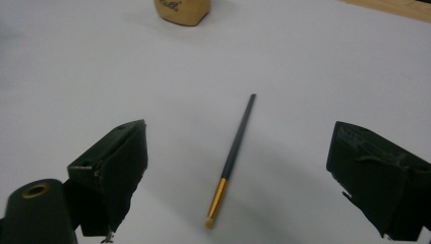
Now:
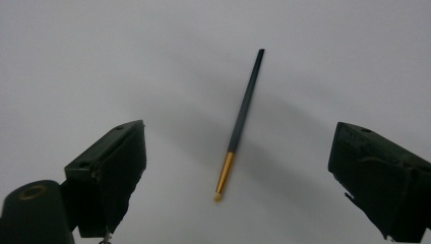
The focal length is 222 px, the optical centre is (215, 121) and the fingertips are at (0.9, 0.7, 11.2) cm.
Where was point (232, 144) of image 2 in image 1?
[225, 171]
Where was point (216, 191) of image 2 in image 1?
[207, 216]
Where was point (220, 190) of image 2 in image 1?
[212, 215]
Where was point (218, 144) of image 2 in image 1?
[211, 170]
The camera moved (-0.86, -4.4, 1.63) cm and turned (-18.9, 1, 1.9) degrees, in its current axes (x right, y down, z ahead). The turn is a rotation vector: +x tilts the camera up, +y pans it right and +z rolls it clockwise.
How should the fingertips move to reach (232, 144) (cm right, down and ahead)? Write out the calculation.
Same point in image 1: (225, 171)
Lens distortion: small
Corrected for the turn = (225, 171) rotated by (18.9, -1, -1.9) degrees = (221, 97)
Disparity in y = 97 - 144 = -47 px
Pixels from centre = 97 - 121 = -24 px
Depth = (focal length × move down - pixels from centre × move ahead) / disparity = (222 × (-4.4) - (-24) × 1.63) / (-47) = (-976.8 - (-39.12)) / (-47) = -937.68 / (-47) = 20.0 cm
Right of the camera = (x - centre x) × depth / focal length = (232 - 215) × 20.0 / 222 = 1.5 cm
Down from the camera = (y - centre y) × depth / focal length = (144 - 121) × 20.0 / 222 = 2.1 cm
Offset = (right, down, depth) - fingertips = (1.5, 2.1, 20.0) - (0.9, 0.7, 11.2) = (0.6, 1.4, 8.8) cm
Between the fingers? no
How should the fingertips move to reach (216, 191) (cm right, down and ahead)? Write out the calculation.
Same point in image 1: (207, 216)
Lens distortion: small
Corrected for the turn = (207, 216) rotated by (18.9, -1, -1.9) degrees = (206, 138)
Disparity in y = 138 - 191 = -53 px
Pixels from centre = 138 - 121 = 17 px
Depth = (focal length × move down - pixels from centre × move ahead) / disparity = (222 × (-4.4) - 17 × 1.63) / (-53) = (-976.8 - 27.71) / (-53) = -1004.51 / (-53) = 19.0 cm
Right of the camera = (x - centre x) × depth / focal length = (216 - 215) × 19.0 / 222 = 0.1 cm
Down from the camera = (y - centre y) × depth / focal length = (191 - 121) × 19.0 / 222 = 6.0 cm
Offset = (right, down, depth) - fingertips = (0.1, 6.0, 19.0) - (0.9, 0.7, 11.2) = (-0.8, 5.3, 7.8) cm
Between the fingers? no
